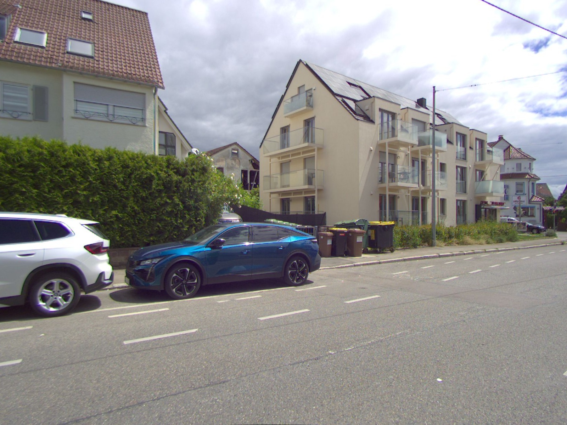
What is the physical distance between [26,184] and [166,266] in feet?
15.6

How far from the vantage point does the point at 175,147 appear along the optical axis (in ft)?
117

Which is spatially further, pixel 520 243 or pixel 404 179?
pixel 404 179

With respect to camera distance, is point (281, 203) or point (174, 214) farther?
point (281, 203)

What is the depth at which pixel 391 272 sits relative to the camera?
33.3ft

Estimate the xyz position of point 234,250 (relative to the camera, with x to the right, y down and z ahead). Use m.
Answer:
(-1.06, 0.79, 7.51)

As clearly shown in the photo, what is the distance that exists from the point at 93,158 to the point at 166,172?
2000 mm

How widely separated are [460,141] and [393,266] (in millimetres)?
24661

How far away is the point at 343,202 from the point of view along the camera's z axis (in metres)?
22.8

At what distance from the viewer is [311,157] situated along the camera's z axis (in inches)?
1004

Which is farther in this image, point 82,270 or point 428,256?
point 428,256

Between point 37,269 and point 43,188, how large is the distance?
158 inches

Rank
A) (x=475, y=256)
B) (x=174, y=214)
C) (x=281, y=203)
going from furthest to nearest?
(x=281, y=203)
(x=475, y=256)
(x=174, y=214)

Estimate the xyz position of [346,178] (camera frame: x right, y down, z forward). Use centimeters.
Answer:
(404, -211, 2266)

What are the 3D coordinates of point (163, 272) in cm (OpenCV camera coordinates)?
(-230, 110, 662)

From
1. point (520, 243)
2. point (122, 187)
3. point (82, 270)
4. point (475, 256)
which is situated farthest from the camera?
point (520, 243)

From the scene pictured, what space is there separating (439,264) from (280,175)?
58.4 ft

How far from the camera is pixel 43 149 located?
8657mm

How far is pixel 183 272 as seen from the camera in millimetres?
6708

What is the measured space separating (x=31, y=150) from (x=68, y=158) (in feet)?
2.62

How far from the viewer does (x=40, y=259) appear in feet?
17.7

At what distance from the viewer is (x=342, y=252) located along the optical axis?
14.1 metres

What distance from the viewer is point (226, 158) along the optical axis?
39163mm
